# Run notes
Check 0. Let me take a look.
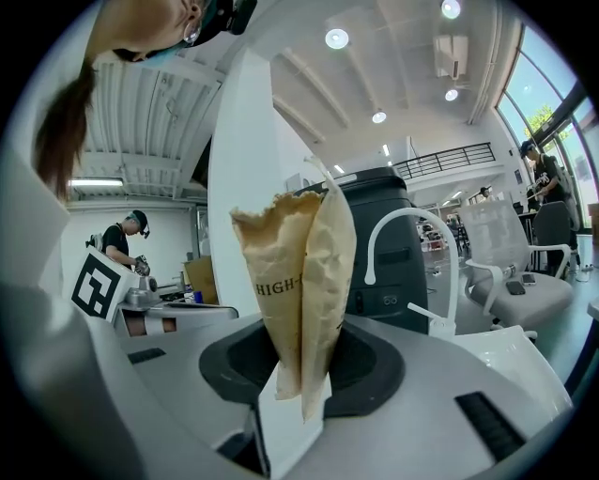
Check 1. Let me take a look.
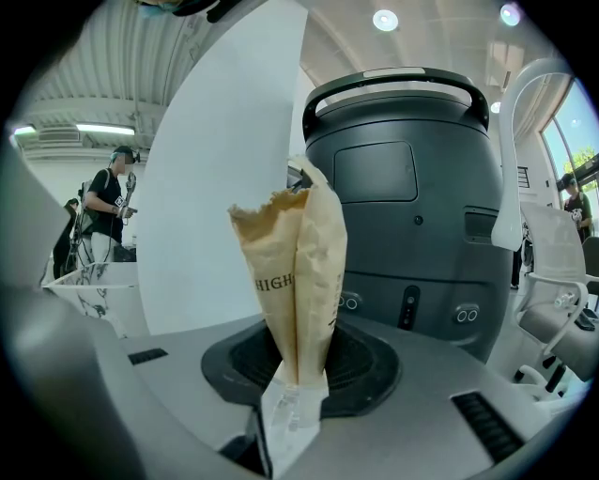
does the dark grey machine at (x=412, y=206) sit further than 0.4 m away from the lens no
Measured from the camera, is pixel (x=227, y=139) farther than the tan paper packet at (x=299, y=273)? yes
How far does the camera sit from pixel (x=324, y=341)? 0.066 m.
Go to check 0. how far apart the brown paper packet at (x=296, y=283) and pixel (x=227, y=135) It comes to 0.672 m.
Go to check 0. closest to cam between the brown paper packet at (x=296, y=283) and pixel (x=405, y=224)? The brown paper packet at (x=296, y=283).
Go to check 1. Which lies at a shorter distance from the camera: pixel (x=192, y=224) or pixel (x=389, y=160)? The closer one is pixel (x=192, y=224).
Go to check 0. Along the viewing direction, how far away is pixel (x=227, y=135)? About 0.468 m from the camera.
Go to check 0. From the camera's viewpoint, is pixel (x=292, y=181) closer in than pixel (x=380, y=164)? yes
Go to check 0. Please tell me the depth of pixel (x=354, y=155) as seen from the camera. It's roughly 4.802 m from the lens.
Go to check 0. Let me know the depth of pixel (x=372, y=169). Looks like 0.430 m.
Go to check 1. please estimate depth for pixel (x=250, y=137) 0.220 m or so.
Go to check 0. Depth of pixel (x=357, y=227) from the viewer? I'd say 0.507 m.
